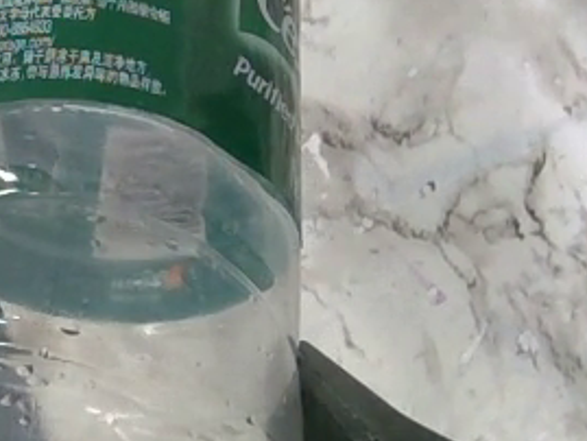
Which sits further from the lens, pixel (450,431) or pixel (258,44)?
pixel (450,431)
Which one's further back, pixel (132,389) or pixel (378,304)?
pixel (378,304)
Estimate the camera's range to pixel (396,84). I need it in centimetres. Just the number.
34.6
